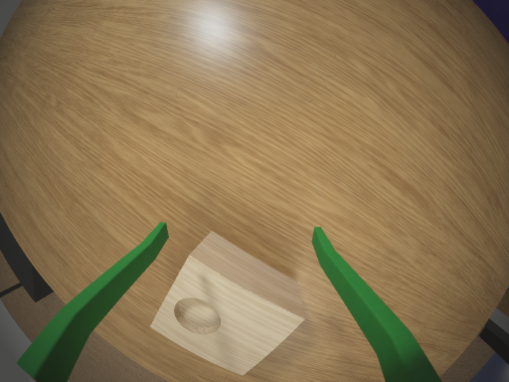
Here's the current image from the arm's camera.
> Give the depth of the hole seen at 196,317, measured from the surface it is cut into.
Approx. 1.1 cm
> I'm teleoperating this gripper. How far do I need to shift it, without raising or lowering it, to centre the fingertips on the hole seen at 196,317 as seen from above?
Approx. 10.3 cm
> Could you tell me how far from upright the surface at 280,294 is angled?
Approx. 0 deg
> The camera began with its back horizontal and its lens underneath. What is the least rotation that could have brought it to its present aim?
Approx. 7 deg
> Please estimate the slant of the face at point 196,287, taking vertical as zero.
Approx. 90 deg
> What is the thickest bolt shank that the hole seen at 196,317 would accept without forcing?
Approx. 4.5 cm
